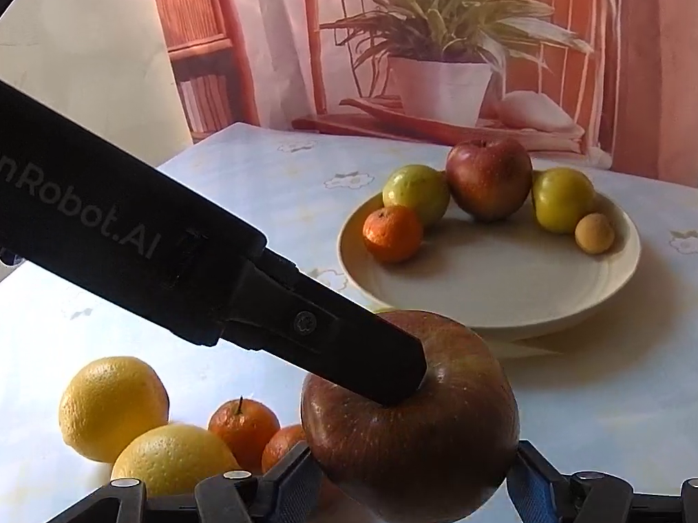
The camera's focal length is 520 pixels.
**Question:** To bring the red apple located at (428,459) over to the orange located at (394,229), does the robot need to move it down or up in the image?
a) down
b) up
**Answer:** b) up

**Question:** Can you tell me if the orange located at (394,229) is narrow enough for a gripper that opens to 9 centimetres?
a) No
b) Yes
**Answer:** b) Yes

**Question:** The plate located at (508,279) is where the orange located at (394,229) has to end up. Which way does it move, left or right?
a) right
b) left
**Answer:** a) right

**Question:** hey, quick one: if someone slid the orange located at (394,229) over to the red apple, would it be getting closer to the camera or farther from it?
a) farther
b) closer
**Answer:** b) closer

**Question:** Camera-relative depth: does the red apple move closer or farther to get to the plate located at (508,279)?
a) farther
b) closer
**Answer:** a) farther

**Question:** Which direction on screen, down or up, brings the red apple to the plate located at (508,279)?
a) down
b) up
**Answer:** b) up

